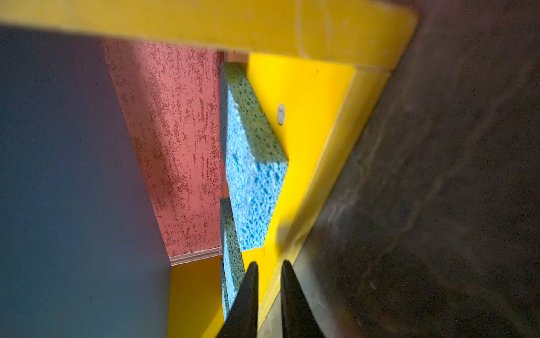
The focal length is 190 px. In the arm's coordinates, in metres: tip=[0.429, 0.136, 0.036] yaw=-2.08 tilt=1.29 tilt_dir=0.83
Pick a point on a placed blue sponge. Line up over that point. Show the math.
Placed blue sponge: pixel (256, 159)
Going straight down, the gripper lands at: (307, 262)
Offset right in the picture ≈ -0.005 m
Offset up in the picture ≈ 0.054 m
Picture right, in the arm's axes = (cos(yaw), sin(yaw)) = (cos(-2.08), sin(-2.08)) = (-0.487, -0.873)
Picture up, in the arm's axes = (-sin(yaw), cos(yaw)) = (0.873, -0.487)
Move = offset right × picture right + offset up × picture up = -0.005 × (-0.487, -0.873) + 0.054 × (0.873, -0.487) = (0.050, -0.022) m
New position = tip + move = (0.429, 0.136) + (0.050, -0.022) = (0.479, 0.114) m
Distance to move = √(0.050² + (-0.022)²) = 0.055 m
Lined up before moving (within 0.02 m)? 0.055 ≥ 0.02, so no
